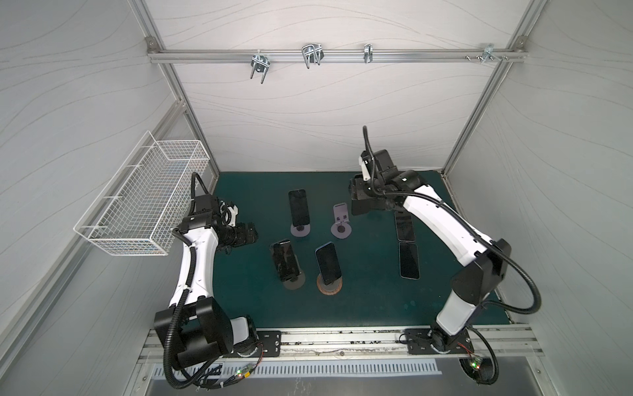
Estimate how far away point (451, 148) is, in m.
1.185
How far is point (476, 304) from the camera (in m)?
0.486
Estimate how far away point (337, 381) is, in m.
0.696
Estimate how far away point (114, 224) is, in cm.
61.7
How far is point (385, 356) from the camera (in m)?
0.737
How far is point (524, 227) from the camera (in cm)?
79.8
